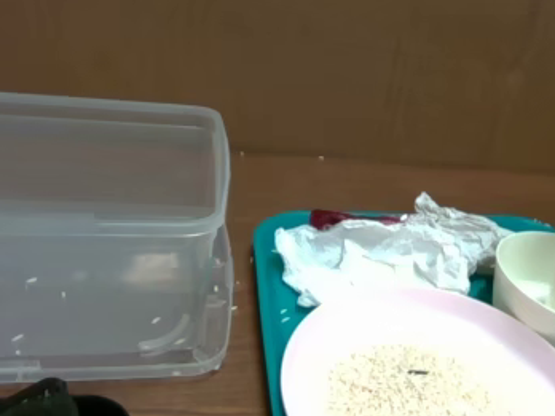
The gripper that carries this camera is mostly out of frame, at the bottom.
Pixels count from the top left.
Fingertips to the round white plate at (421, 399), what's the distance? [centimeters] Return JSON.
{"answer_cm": 23}
